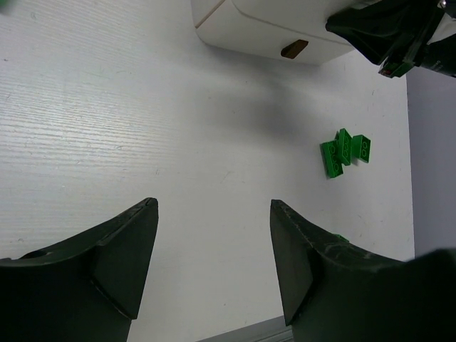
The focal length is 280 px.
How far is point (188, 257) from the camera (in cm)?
33.7
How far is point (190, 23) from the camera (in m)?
0.359
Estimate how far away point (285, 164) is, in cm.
43.8
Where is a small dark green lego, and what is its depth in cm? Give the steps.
Pixel: (360, 142)
Endpoints: (360, 159), (362, 135)
Size in the image = √((362 − 360)² + (159 − 135)²) = 24 px
True size ≈ 4.4 cm
Depth = focal length × true size ÷ size in the image = 280 × 4.4 ÷ 24 = 51.3 cm
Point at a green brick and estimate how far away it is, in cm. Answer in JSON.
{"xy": [344, 139], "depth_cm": 50.1}
